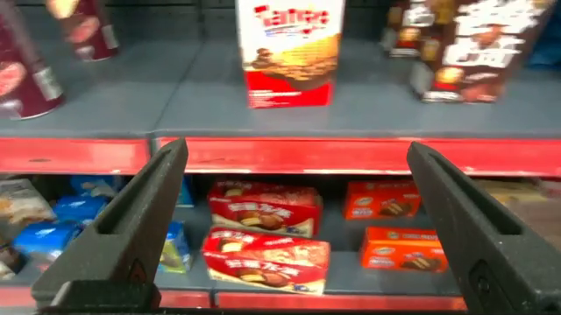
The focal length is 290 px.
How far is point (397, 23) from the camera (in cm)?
45.0
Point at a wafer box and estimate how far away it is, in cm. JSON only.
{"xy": [289, 48], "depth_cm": 32.8}
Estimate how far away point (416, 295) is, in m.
0.595
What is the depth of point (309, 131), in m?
0.332
